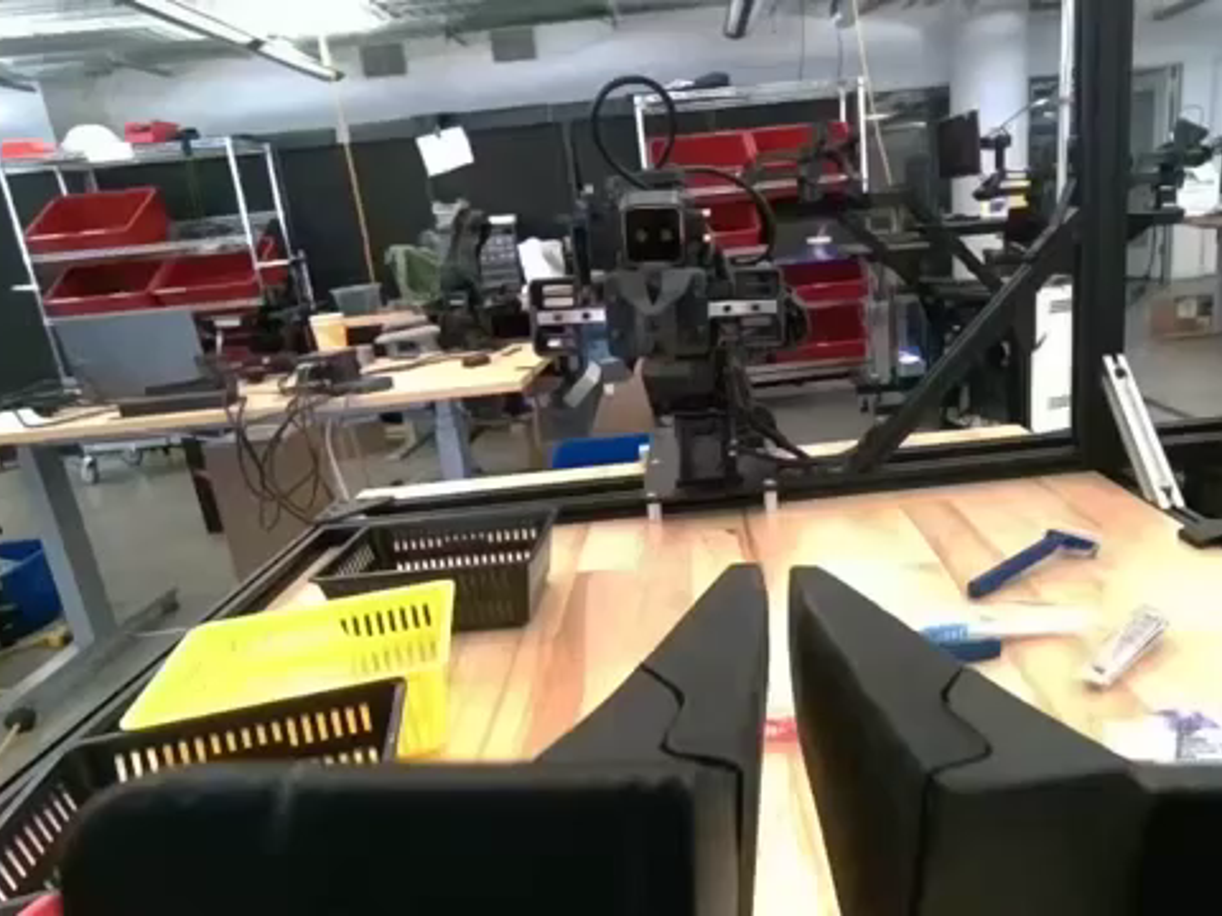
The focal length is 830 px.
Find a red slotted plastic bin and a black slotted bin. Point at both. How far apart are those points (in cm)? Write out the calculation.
Red slotted plastic bin: pixel (115, 217), depth: about 359.8 cm
Black slotted bin: pixel (482, 568), depth: about 55.2 cm
Gap in the image plane: about 270.2 cm
Depth gap = 359.8 - 55.2 = 304.6 cm
Total distance = sqrt(gap in the image plane^2 + depth gap^2) = sqrt(270.2^2 + 304.6^2) = 407.2 cm
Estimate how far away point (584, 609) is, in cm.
58.8
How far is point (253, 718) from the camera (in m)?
0.39
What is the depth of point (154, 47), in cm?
379.3
